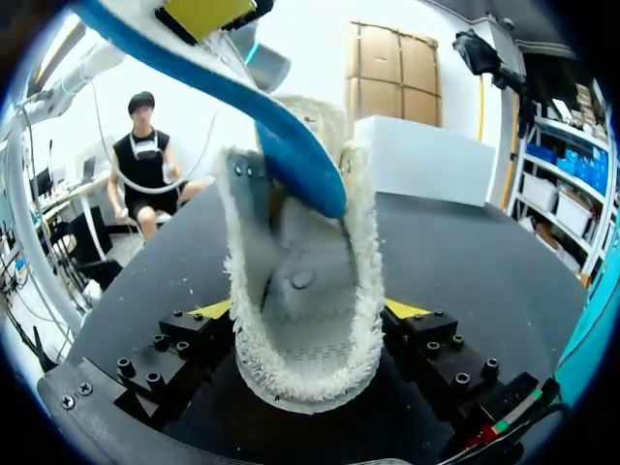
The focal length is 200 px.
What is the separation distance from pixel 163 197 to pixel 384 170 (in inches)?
50.77

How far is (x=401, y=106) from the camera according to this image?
122.2 centimetres

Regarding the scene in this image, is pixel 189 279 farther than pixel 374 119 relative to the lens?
No

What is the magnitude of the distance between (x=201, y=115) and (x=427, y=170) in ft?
5.61

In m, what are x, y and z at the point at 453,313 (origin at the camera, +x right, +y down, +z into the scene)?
(0.111, 0.064, 0.120)

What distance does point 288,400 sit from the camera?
6.2 cm

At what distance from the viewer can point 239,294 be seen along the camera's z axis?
83 mm

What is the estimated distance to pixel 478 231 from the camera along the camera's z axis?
9.42 inches

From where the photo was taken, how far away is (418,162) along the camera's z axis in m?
0.33

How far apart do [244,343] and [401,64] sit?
1797 millimetres

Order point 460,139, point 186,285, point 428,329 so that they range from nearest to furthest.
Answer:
1. point 428,329
2. point 186,285
3. point 460,139

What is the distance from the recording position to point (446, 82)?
1108 millimetres

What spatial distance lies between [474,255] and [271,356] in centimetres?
23.9

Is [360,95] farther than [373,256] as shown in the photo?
Yes

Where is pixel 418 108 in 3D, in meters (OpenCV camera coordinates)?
(0.847, -0.938, 1.224)

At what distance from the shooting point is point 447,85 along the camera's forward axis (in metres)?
1.12

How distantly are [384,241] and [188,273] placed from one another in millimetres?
200

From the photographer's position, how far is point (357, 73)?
44.09 inches

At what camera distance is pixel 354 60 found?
3.517ft

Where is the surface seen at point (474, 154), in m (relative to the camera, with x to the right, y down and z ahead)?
(0.333, -0.153, 0.295)

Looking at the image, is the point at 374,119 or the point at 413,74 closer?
the point at 374,119

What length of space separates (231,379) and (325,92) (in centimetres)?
163.1

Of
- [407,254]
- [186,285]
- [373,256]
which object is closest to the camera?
[373,256]
